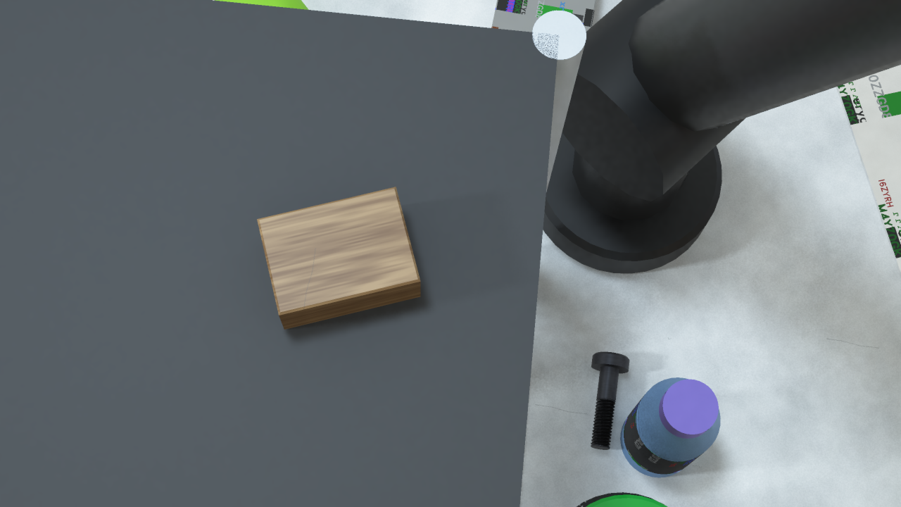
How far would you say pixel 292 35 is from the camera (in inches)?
21.77

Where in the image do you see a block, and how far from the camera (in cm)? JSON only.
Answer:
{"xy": [339, 258], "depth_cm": 50.2}

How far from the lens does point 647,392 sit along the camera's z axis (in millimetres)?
772

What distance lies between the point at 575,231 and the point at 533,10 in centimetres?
15.4

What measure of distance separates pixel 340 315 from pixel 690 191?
0.389 metres

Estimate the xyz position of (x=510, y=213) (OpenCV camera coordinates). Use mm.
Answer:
(23, -16, 533)

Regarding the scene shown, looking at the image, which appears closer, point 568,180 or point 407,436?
point 407,436

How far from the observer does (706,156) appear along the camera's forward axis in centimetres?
85.9

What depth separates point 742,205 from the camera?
34.91 inches

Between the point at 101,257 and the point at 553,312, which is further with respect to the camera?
the point at 553,312

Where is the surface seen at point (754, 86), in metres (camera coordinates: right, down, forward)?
(0.130, -0.071, 0.588)

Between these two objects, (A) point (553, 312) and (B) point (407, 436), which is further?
(A) point (553, 312)

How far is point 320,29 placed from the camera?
554 mm

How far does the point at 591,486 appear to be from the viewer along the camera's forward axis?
2.728 feet

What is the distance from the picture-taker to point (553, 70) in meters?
0.551

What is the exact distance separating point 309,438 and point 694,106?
256mm

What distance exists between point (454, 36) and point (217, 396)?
17.1cm

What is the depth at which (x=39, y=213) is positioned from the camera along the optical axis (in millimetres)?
529
